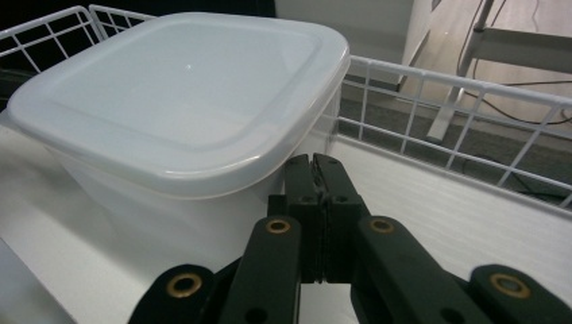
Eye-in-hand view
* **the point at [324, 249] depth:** 0.08 m.
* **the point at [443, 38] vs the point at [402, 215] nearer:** The point at [402, 215].
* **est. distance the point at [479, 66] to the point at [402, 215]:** 1.95 m.
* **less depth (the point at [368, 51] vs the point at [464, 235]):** The point at [464, 235].
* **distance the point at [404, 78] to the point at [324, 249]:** 1.73 m.
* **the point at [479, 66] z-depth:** 1.67 m.
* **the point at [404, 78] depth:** 1.61 m.
